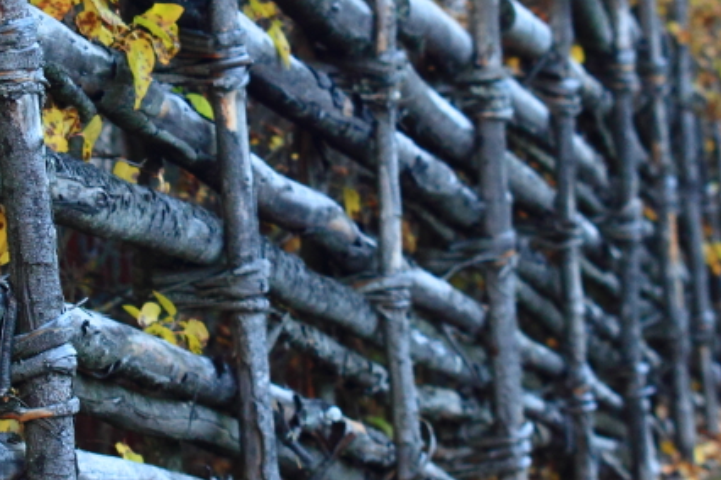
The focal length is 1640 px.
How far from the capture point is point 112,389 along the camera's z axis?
10.4 ft

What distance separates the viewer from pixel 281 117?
4039 mm

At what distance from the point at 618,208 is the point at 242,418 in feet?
10.2

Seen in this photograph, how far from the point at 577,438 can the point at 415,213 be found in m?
1.37

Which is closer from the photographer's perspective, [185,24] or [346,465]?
[185,24]

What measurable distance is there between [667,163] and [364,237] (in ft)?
9.72

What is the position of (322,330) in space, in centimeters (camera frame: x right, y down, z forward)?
(-9, 22, 407)

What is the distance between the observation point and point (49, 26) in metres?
2.85

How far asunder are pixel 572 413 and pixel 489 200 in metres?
1.23

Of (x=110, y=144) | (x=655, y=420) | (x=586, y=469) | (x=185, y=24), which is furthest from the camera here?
(x=655, y=420)

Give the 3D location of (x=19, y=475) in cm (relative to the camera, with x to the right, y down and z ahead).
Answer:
(-57, 40, 279)

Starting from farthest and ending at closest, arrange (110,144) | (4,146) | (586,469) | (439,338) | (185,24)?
1. (586,469)
2. (439,338)
3. (110,144)
4. (185,24)
5. (4,146)

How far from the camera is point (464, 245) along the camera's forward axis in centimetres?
472

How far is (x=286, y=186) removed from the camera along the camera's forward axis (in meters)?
3.71

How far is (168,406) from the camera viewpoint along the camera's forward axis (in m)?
3.33

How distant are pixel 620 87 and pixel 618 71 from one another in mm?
58

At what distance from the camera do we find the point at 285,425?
3.67m

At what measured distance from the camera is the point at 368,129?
4018 mm

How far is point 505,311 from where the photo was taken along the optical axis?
4817mm

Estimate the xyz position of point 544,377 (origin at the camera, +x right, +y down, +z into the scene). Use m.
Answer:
(0.63, 0.47, 5.69)

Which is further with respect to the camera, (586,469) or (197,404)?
(586,469)

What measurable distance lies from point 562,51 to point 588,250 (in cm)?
108
